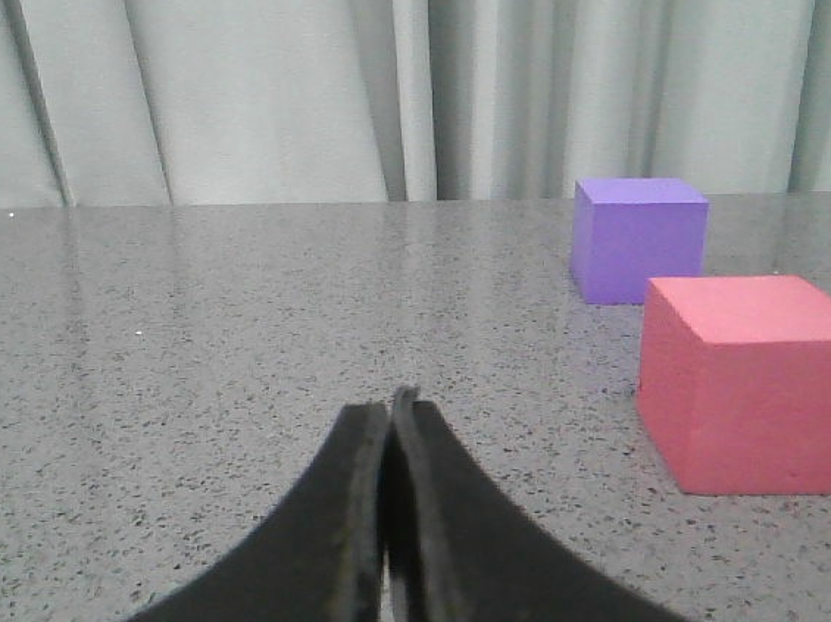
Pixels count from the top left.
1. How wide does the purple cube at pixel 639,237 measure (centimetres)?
Around 7.4 centimetres.
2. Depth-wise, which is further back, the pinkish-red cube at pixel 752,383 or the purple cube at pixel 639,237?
The purple cube.
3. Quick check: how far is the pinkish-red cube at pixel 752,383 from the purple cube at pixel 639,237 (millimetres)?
Around 173 millimetres.
